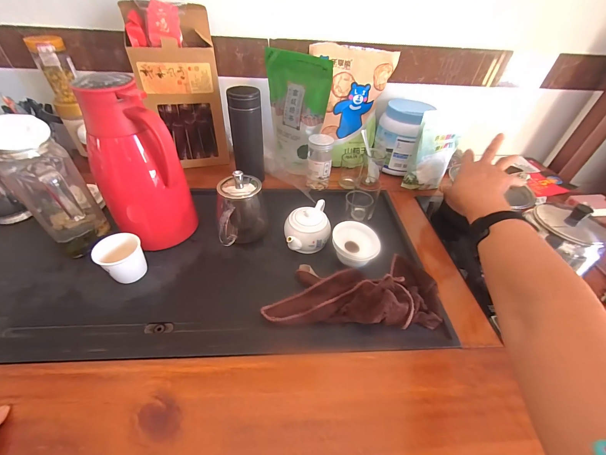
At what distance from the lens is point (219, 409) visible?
1.018 feet

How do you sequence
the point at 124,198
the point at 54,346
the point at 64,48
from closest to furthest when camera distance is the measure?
the point at 54,346, the point at 124,198, the point at 64,48

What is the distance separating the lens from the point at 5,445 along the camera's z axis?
279mm

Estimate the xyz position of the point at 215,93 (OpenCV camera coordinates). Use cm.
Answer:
(-19.3, -29.6, 59.3)

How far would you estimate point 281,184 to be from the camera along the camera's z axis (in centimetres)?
67.1

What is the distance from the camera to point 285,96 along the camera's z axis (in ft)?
1.946

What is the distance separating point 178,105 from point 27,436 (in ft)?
1.871

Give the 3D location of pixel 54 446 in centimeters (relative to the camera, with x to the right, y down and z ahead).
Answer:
(-25.8, 22.7, 27.9)

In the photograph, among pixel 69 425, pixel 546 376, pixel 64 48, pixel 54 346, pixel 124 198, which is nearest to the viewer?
pixel 546 376

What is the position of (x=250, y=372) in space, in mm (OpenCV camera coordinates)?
(-67, 184, 342)

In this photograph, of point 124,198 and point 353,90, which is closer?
point 124,198

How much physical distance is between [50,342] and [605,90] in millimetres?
1089

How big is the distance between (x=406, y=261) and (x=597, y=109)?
1.807 ft

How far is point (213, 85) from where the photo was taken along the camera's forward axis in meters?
0.574

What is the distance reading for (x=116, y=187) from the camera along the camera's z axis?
424 mm

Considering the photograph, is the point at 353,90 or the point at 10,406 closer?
the point at 10,406

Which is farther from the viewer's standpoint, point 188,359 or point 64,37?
point 64,37

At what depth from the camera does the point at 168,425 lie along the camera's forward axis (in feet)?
0.977

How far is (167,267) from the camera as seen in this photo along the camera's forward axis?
46.3 centimetres

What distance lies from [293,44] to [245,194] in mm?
371

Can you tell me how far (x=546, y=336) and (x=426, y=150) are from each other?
44.2cm

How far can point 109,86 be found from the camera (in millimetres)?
344

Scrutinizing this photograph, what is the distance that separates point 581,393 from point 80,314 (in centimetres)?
55.4
